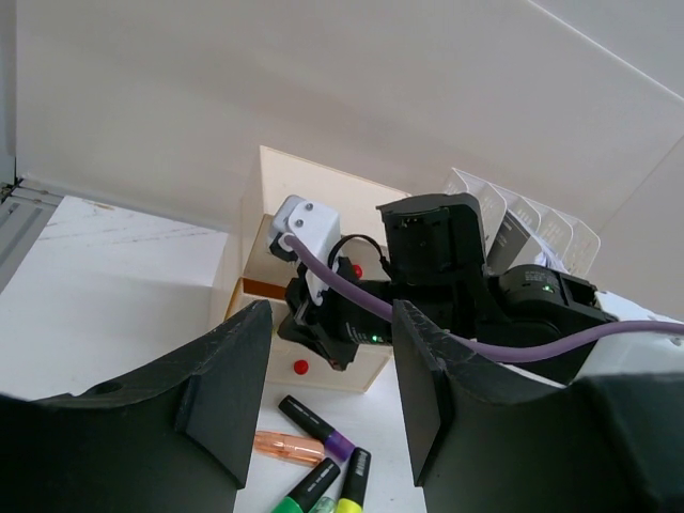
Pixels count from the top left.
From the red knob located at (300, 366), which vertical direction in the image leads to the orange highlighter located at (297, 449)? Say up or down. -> down
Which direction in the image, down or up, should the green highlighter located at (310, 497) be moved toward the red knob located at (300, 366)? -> up
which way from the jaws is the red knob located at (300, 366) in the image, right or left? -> left
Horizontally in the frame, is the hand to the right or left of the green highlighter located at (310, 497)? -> right
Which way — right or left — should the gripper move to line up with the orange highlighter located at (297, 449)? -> left
